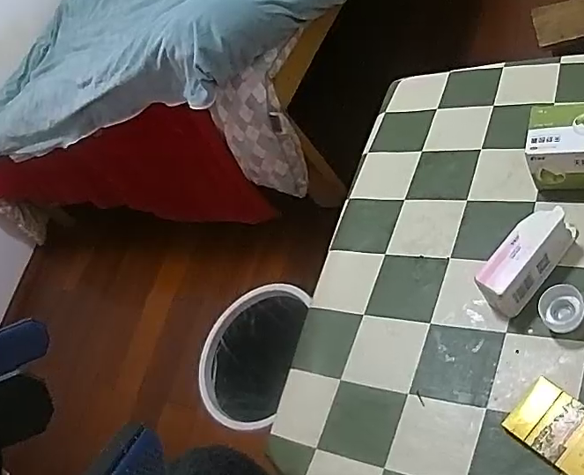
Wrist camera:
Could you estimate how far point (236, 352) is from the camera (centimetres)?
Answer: 96.9 centimetres.
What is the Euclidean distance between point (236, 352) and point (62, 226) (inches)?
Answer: 63.5 inches.
